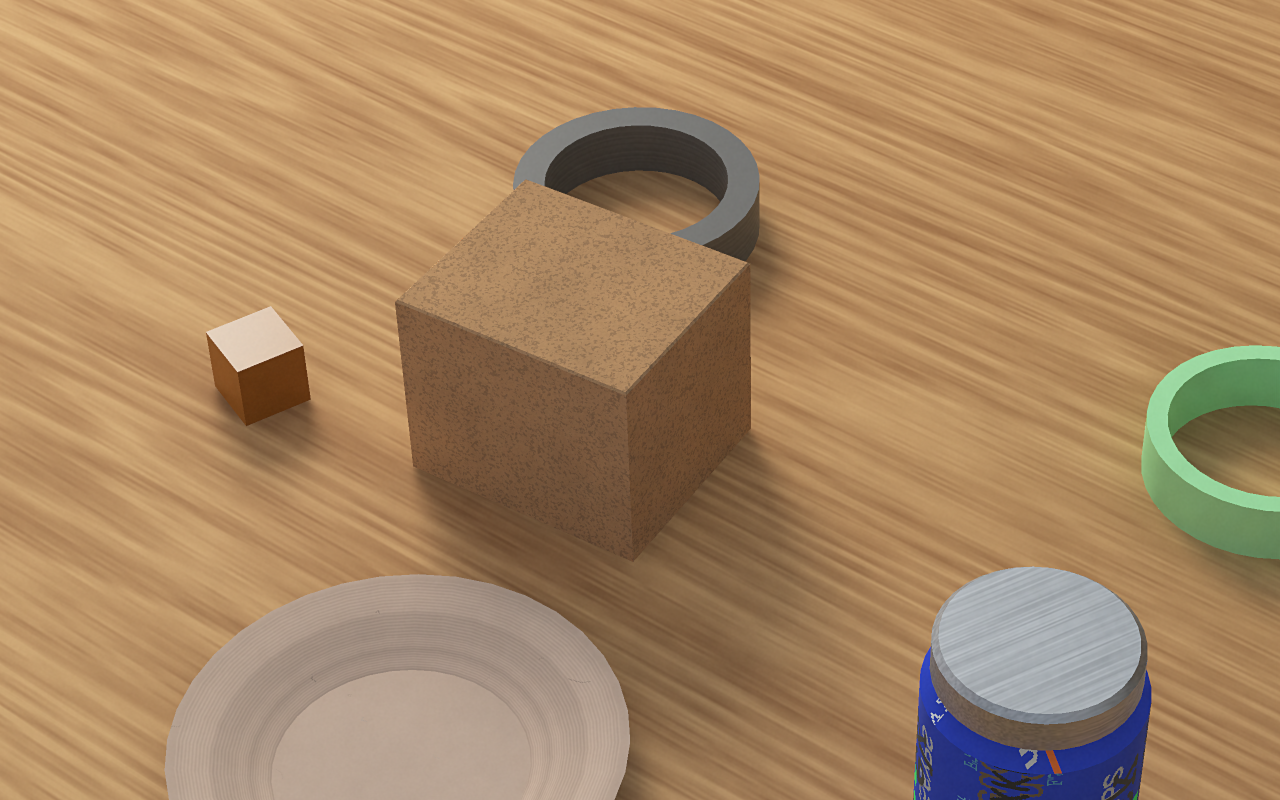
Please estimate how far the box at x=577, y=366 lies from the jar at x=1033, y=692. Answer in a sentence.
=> Measured in 3D, the distance from the box at x=577, y=366 to the jar at x=1033, y=692 is 26.5 cm.
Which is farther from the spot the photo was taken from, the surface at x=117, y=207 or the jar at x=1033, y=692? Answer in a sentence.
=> Looking at the surface at x=117, y=207 and the jar at x=1033, y=692, the one further back is the surface at x=117, y=207.
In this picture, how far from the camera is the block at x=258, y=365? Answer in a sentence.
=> The block at x=258, y=365 is at a depth of 110.6 cm.
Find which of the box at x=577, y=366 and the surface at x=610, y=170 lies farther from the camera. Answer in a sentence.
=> Between the box at x=577, y=366 and the surface at x=610, y=170, the object deeper in the scene is the surface at x=610, y=170.
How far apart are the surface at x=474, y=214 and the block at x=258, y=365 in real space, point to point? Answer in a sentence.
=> A string stretched from the surface at x=474, y=214 to the block at x=258, y=365 would measure 14.9 cm.
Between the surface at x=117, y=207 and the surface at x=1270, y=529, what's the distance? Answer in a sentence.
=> In the real scene, the surface at x=117, y=207 and the surface at x=1270, y=529 are separated by 50.3 cm, point to point.
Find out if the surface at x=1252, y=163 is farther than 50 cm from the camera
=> Yes
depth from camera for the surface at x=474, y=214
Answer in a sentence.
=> The distance between the lens and the surface at x=474, y=214 is 121.5 cm.
